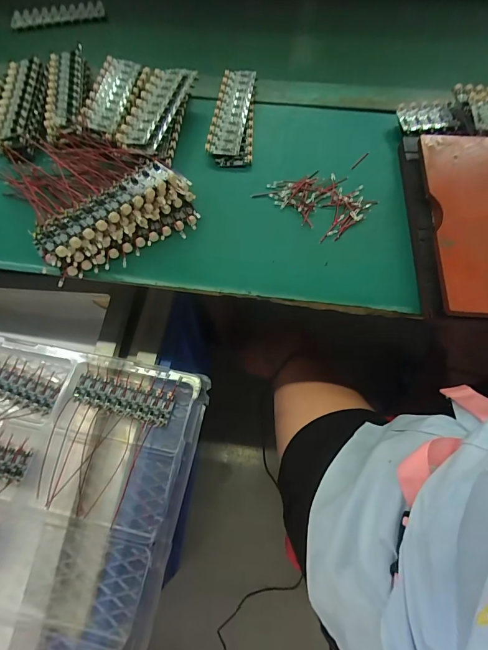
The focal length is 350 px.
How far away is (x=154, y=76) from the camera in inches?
18.35

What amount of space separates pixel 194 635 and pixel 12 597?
1.865ft

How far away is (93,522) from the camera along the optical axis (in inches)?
16.30

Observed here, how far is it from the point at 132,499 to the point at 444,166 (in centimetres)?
53.6

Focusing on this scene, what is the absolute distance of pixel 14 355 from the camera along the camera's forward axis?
50.7 centimetres

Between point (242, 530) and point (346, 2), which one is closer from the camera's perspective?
point (346, 2)

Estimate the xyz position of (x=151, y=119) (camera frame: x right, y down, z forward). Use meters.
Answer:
(-0.114, -0.254, 0.429)

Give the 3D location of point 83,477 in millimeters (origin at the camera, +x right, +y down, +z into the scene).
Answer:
(-201, 192, 438)

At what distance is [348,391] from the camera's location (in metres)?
0.533

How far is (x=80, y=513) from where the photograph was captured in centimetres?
41.8

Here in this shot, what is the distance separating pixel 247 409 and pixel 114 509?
528mm

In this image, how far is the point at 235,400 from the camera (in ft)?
3.005

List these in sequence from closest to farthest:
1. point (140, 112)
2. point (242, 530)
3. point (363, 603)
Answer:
1. point (363, 603)
2. point (140, 112)
3. point (242, 530)

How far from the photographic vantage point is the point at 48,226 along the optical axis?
0.365 metres

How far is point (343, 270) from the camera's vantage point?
0.387 meters

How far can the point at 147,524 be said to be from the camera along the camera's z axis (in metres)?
0.414

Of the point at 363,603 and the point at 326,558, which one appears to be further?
the point at 326,558

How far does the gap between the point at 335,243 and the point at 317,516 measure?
0.310 metres

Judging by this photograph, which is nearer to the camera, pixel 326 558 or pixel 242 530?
pixel 326 558

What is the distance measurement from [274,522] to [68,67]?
1.015m

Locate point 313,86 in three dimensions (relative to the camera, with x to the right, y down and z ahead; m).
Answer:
(0.100, -0.347, 0.505)

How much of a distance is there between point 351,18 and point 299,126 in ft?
0.690

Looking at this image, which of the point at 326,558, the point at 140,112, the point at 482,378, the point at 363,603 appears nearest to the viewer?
the point at 363,603
